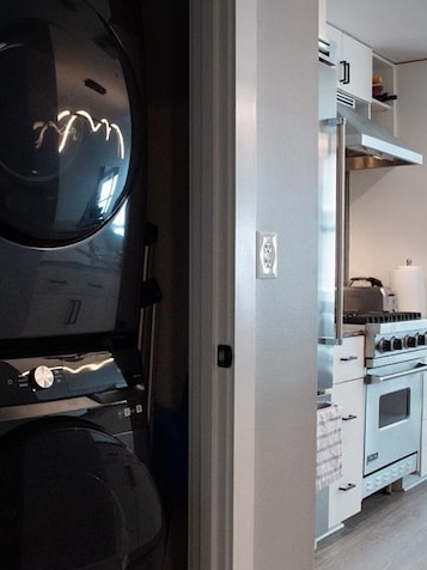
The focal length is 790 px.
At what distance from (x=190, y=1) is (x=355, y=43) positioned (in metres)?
2.50

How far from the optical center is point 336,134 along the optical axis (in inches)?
130

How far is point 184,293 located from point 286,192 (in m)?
0.39

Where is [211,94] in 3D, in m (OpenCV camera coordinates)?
(-0.01, -0.46, 1.93)

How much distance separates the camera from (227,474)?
1926mm

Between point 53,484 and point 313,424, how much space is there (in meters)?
0.88

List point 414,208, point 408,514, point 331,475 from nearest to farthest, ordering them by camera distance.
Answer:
point 331,475, point 408,514, point 414,208

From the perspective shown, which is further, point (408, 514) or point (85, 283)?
point (408, 514)

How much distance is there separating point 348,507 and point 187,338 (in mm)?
1716

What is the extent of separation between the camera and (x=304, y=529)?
7.20ft

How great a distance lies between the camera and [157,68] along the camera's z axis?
7.45 feet

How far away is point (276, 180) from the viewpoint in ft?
6.85

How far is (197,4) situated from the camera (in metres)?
1.97

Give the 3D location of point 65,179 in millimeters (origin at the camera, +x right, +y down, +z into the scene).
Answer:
(-312, -222, 1647)

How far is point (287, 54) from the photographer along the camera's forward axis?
2121mm

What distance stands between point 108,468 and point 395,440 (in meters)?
2.51

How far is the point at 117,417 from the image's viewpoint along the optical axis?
181 centimetres

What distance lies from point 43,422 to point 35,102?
0.66m

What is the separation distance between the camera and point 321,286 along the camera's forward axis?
3.11m

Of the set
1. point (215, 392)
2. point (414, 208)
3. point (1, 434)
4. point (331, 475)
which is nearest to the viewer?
point (1, 434)

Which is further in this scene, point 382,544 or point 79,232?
point 382,544

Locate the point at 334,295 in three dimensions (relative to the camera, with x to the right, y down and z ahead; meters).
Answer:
(0.49, 0.04, 3.23)

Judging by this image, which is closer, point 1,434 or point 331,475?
point 1,434
